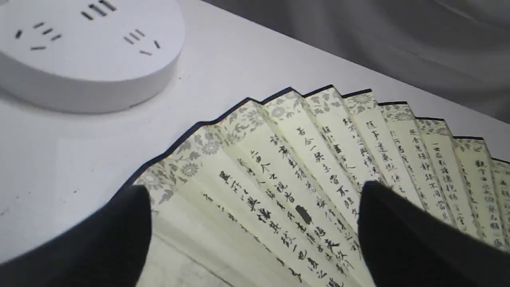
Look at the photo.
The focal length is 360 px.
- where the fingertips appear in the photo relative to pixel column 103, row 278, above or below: above
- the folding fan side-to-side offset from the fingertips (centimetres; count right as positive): 1.1
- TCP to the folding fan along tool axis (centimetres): 13.7
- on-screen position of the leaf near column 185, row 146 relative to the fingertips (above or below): above
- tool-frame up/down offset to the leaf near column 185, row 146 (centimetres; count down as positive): 3.1
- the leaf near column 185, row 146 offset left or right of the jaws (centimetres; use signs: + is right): -4.6
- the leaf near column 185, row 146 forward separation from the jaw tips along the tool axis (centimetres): 12.5
